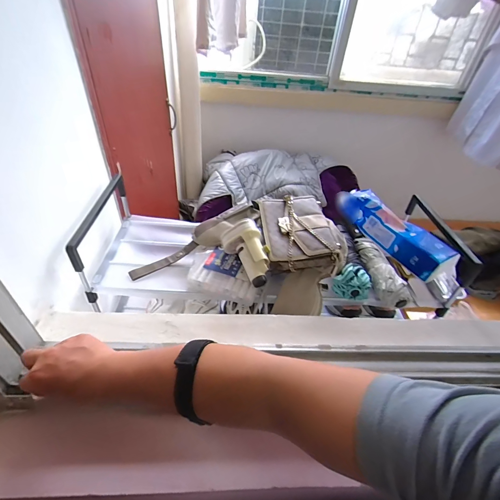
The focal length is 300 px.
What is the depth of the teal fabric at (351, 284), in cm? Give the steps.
Edge pixels: (331, 283), (371, 283)
Physical size ≈ 9.2 cm
Size in pixels = 371 − 331 = 40 px
Distance from the camera = focal length × physical size / size in pixels = 300 × 9.2 / 40 = 69.0 cm
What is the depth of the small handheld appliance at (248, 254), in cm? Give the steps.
Edge pixels: (225, 231), (266, 281)
Physical size ≈ 14.7 cm
Size in pixels = √((266 − 225)² + (281 − 231)²) = 65 px
Distance from the camera = focal length × physical size / size in pixels = 300 × 14.7 / 65 = 67.8 cm
